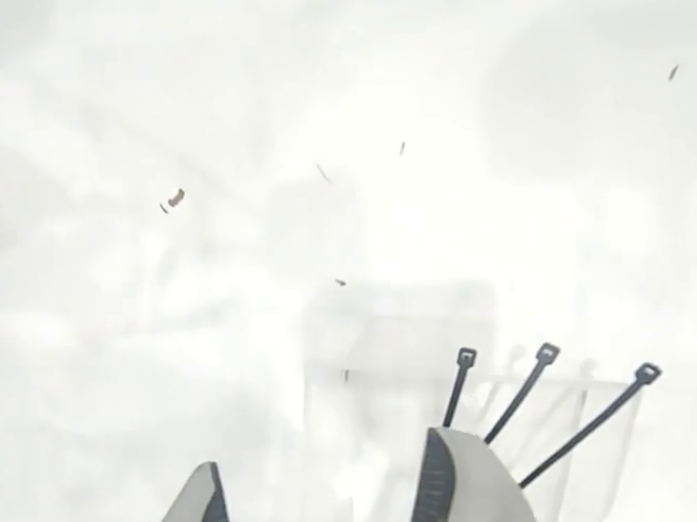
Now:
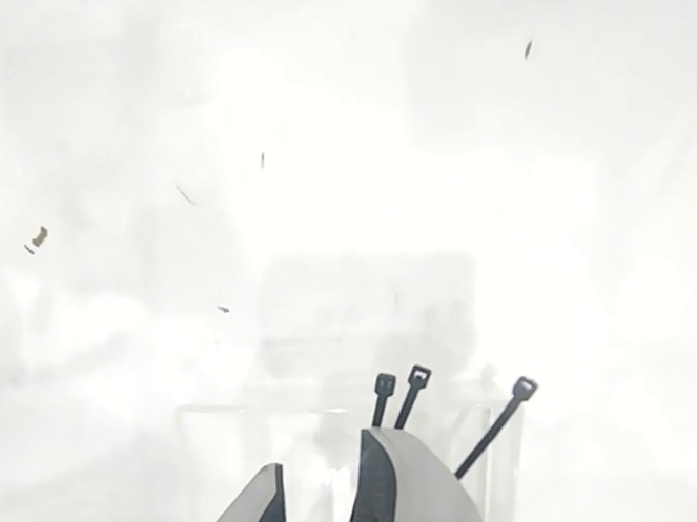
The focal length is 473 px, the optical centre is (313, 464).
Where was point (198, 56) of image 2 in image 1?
[358, 47]
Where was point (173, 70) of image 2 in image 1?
[332, 58]
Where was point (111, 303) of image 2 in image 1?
[234, 266]
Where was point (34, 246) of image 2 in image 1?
[169, 206]
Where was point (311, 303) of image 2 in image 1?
[427, 286]
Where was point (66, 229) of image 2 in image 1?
[203, 193]
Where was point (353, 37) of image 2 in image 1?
[510, 44]
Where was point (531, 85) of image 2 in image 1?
[672, 105]
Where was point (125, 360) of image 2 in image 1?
[237, 321]
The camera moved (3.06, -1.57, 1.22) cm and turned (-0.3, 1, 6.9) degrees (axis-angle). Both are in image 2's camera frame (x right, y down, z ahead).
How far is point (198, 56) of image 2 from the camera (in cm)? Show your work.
Match in image 1: (358, 47)
Lens distortion: small
With the camera's turn undone = (358, 47) rotated by (0.3, -1, -6.9) degrees = (299, 41)
Disparity in x = 299 - 198 = 101 px
Pixels from centre = 299 - 313 = -14 px
Depth = (focal length * move right - pixels from centre * move ahead) / disparity = (473 * 3.06 - (-14) * 1.22) / 101 = (1447.38 - (-17.08)) / 101 = 1464.46 / 101 = 14.5 cm
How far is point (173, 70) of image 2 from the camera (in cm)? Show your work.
Match in image 1: (332, 58)
Lens distortion: small
With the camera's turn undone = (332, 58) rotated by (0.3, -1, -6.9) degrees = (275, 55)
Disparity in x = 275 - 173 = 102 px
Pixels from centre = 275 - 313 = -38 px
Depth = (focal length * move right - pixels from centre * move ahead) / disparity = (473 * 3.06 - (-38) * 1.22) / 102 = (1447.38 - (-46.36)) / 102 = 1493.74 / 102 = 14.6 cm
